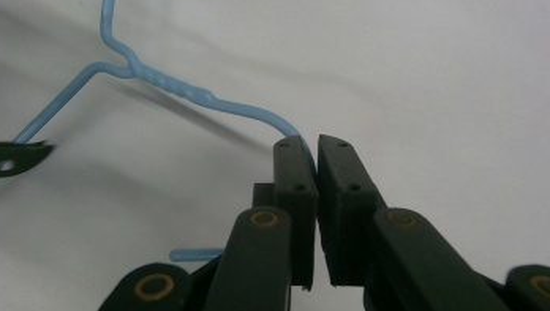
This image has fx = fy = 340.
* **the point at [369, 240] camera distance:** 7 cm
* **Euclidean distance the point at [468, 40] to the point at [369, 240]:** 13 cm
* **lens-to-point at [473, 109] distance:** 16 cm
* **viewer distance to the point at [124, 43]:** 16 cm
* **the point at [146, 221] z-depth:** 16 cm
